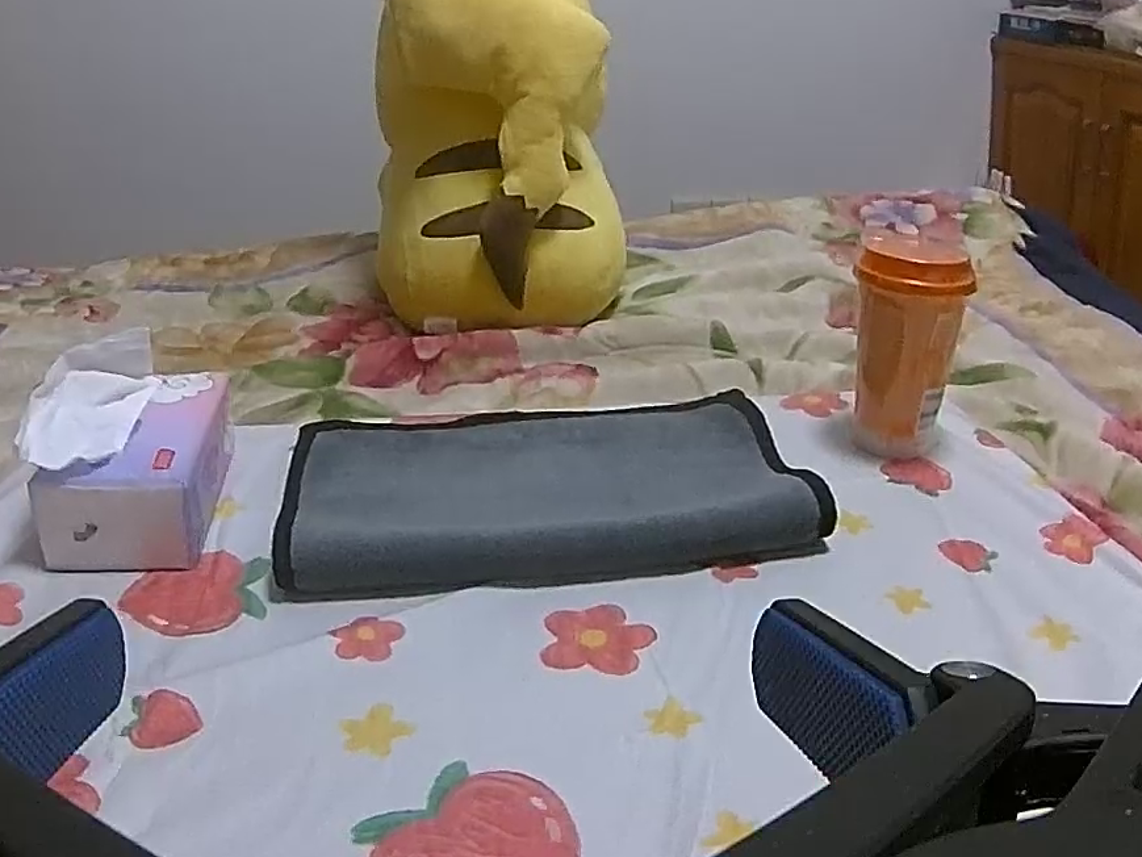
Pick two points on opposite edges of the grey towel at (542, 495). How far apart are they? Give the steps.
Actual size ≈ 30.4 cm
Edges: (278, 516), (819, 475)
Size in the image = √((819 - 278)² + (516 - 475)²) = 543 px
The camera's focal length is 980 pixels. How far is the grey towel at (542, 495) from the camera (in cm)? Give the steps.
Distance from the camera = focal length × actual size / size in the image = 980 × 30.4 / 543 = 54.9 cm
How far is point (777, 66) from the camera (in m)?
1.855
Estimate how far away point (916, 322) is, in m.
0.563
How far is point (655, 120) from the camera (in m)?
1.887
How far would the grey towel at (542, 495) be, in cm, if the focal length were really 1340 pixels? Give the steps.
Distance from the camera = focal length × actual size / size in the image = 1340 × 30.4 / 543 = 75.0 cm
